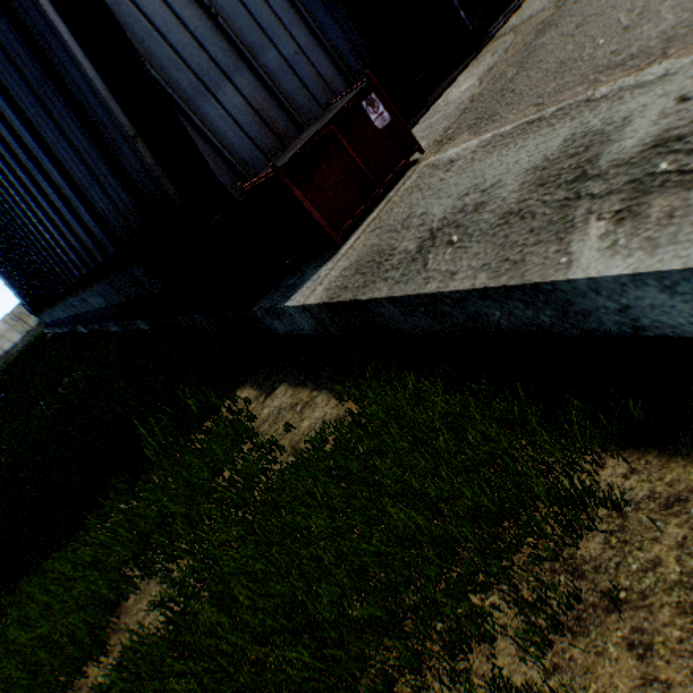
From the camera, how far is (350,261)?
5632mm

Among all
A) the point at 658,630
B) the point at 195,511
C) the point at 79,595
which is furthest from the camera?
the point at 79,595

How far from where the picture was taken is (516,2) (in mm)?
9800

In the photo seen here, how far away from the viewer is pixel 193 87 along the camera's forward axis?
6.85 meters

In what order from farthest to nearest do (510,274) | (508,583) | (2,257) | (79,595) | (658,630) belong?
(2,257) → (79,595) → (510,274) → (508,583) → (658,630)

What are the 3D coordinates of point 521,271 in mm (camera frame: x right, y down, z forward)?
(1164, -500, 3208)

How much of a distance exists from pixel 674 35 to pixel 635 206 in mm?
2558

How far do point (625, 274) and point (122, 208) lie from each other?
8.09 metres

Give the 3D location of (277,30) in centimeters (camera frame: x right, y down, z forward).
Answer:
(-97, -465, 743)

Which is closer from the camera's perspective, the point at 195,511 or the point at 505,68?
the point at 195,511

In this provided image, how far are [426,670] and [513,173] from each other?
3.82 meters

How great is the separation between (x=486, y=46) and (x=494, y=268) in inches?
309

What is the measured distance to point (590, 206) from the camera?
317 cm

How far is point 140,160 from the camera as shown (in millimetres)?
6738

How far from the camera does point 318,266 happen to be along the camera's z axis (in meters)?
6.30

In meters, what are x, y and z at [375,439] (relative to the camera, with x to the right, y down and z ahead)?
(0.25, 0.71, 3.97)

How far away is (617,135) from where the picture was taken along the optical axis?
141 inches

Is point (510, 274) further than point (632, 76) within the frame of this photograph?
No

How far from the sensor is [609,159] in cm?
342

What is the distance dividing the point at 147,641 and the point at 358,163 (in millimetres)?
5346

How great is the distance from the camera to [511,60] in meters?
7.18

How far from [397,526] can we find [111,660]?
10.1ft

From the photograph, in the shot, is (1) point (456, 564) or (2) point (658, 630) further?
(1) point (456, 564)
